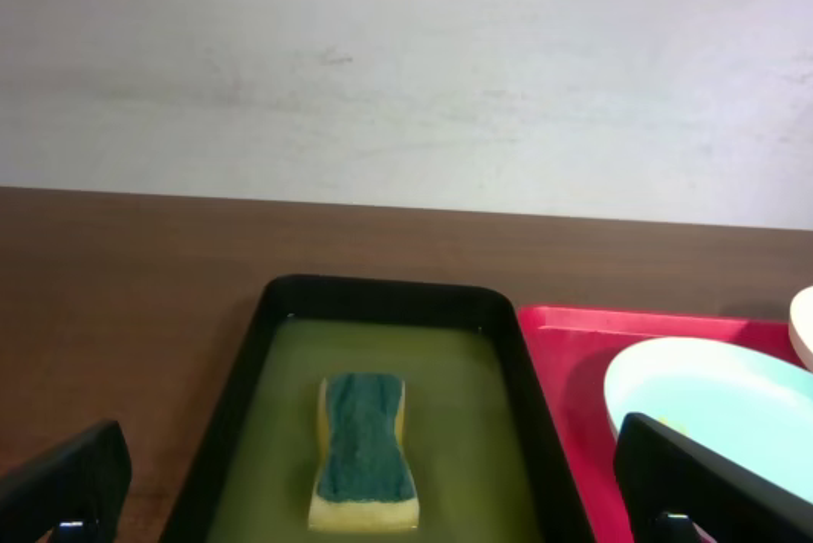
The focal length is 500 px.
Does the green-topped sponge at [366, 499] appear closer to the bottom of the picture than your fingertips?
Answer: yes
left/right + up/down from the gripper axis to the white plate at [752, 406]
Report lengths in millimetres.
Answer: right by 267mm; down by 167mm
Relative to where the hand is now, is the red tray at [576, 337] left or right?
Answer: right
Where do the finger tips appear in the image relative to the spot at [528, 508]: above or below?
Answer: above
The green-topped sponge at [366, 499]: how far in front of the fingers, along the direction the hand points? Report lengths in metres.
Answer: 0.095m
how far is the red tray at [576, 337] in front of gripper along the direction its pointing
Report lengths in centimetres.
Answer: 27.1cm
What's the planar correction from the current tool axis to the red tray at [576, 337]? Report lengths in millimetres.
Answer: right by 166mm; down by 158mm
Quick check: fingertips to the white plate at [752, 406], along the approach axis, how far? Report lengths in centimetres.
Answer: 19.8cm
